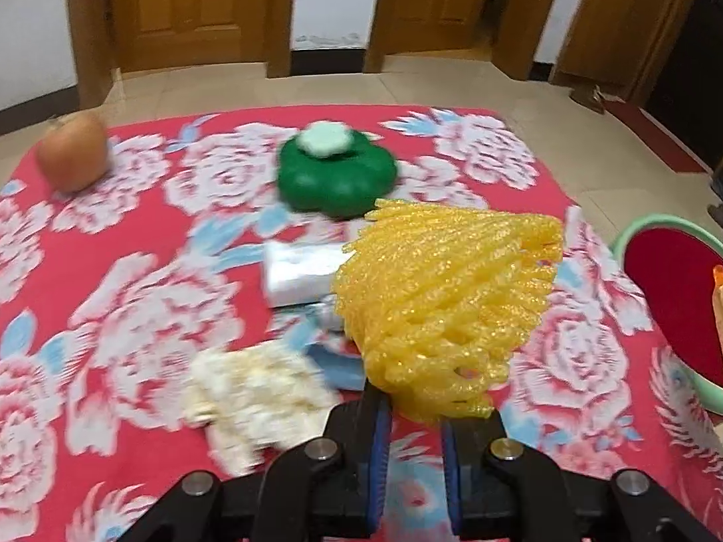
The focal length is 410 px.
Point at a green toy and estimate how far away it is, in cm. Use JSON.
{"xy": [330, 169], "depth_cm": 27.7}
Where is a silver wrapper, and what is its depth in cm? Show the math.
Pixel: (297, 274)
Endpoints: (305, 303), (306, 245)
Size in pixels = √((306 - 305)² + (303 - 245)²) = 58 px
Real size ≈ 3.2 cm
Distance from the camera = focal length × real size / size in pixels = 410 × 3.2 / 58 = 22.6 cm
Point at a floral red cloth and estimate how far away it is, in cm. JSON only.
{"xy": [83, 304], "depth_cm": 19.1}
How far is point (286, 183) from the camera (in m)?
0.271
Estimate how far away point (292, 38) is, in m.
1.512
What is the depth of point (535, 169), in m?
0.387
